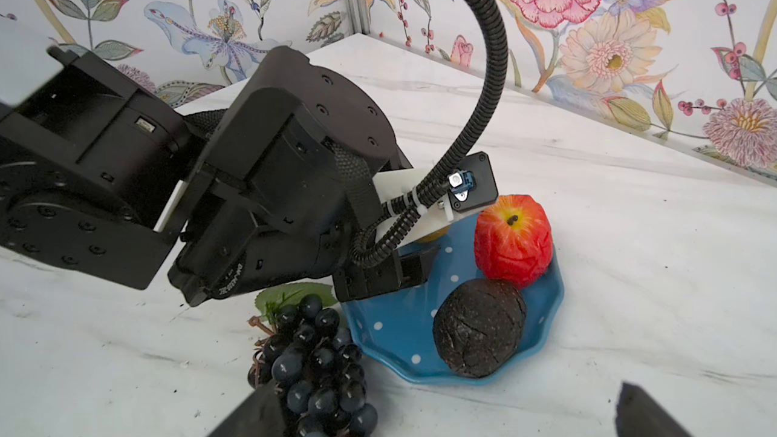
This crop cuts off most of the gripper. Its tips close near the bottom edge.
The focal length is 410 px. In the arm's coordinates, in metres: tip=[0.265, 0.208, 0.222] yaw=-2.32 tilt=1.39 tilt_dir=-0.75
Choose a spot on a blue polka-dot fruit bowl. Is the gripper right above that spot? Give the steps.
Blue polka-dot fruit bowl: pixel (389, 322)
Where the gripper would land: below the picture
Offset right in the picture ≈ -0.056 m
Offset up in the picture ≈ 0.163 m
Picture right, in the arm's axes = (cos(yaw), sin(yaw)) = (cos(-2.32), sin(-2.32)) = (-0.681, -0.732)
Picture up, in the arm's axes = (-sin(yaw), cos(yaw)) = (0.732, -0.681)
Move = offset right × picture right + offset up × picture up = -0.056 × (-0.681, -0.732) + 0.163 × (0.732, -0.681) = (0.157, -0.070) m
Goal = tip + move = (0.265, 0.208) + (0.157, -0.070) = (0.422, 0.138) m
Distance to move = √(0.157² + (-0.070)²) = 0.172 m
Lined up (within 0.02 m)? 0.172 ≥ 0.02, so no
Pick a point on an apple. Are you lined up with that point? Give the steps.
Apple: pixel (514, 236)
Where the gripper would land: below the picture
Offset right in the picture ≈ 0.048 m
Offset up in the picture ≈ 0.189 m
Picture right, in the arm's axes = (cos(yaw), sin(yaw)) = (cos(-2.32), sin(-2.32)) = (-0.681, -0.732)
Picture up, in the arm's axes = (-sin(yaw), cos(yaw)) = (0.732, -0.681)
Move = offset right × picture right + offset up × picture up = 0.048 × (-0.681, -0.732) + 0.189 × (0.732, -0.681) = (0.106, -0.164) m
Goal = tip + move = (0.265, 0.208) + (0.106, -0.164) = (0.371, 0.044) m
Distance to move = √(0.106² + (-0.164)²) = 0.195 m
Lined up (within 0.02 m)? 0.195 ≥ 0.02, so no
